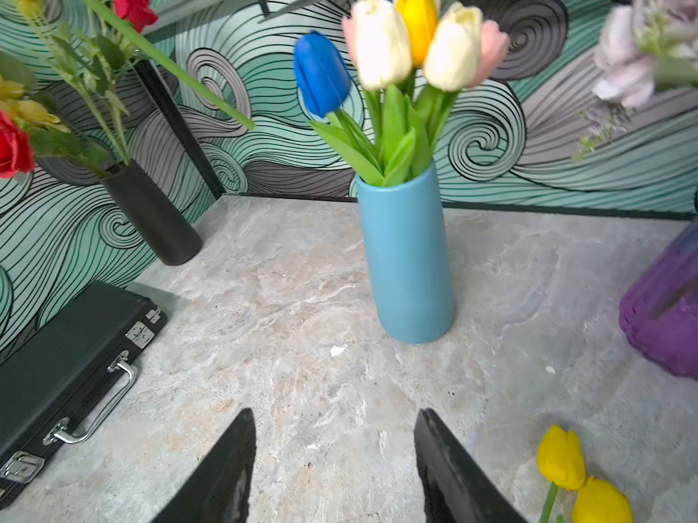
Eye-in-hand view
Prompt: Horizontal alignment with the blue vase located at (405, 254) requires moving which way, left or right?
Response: right

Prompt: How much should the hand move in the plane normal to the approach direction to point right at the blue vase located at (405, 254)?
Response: 74 millimetres right; 41 millimetres down

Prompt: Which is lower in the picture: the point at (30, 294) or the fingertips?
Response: the fingertips

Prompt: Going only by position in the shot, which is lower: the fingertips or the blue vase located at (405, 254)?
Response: the fingertips

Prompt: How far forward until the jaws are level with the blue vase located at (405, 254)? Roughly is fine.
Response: about 206 millimetres

